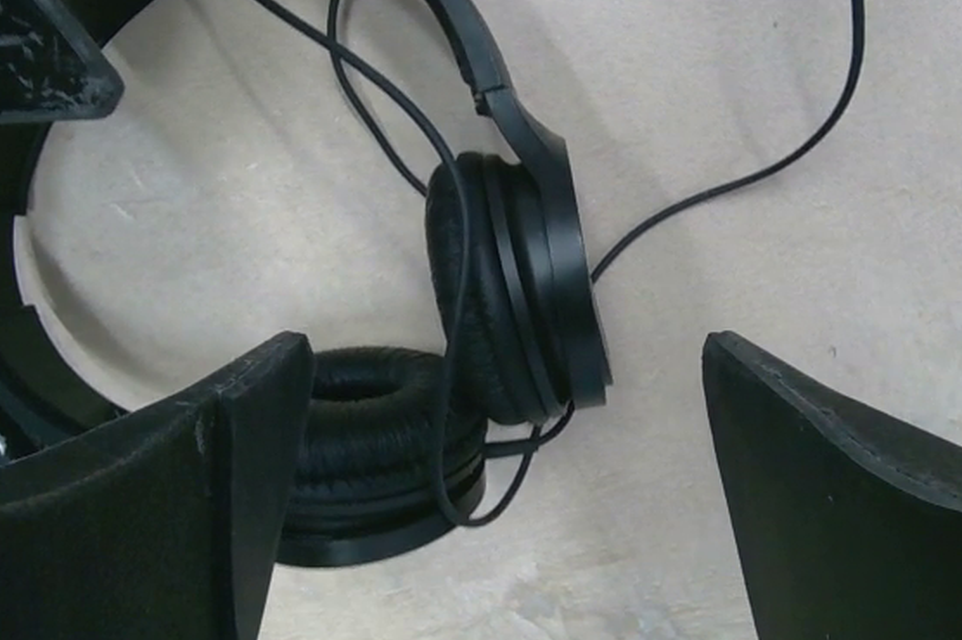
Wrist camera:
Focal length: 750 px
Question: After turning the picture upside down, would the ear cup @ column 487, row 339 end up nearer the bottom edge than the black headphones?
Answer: yes

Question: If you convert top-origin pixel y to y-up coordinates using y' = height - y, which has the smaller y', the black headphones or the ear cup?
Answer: the black headphones

